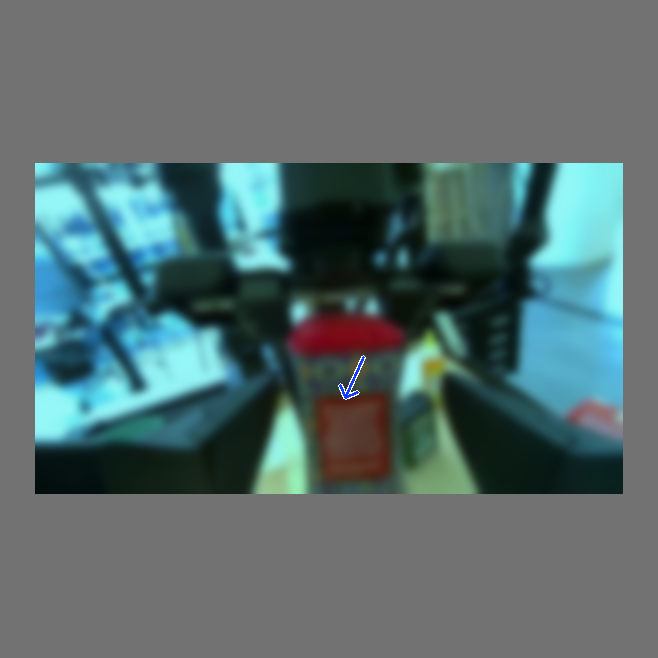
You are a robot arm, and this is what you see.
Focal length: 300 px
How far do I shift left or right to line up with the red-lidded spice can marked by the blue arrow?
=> Best guess: 0.5 cm left.
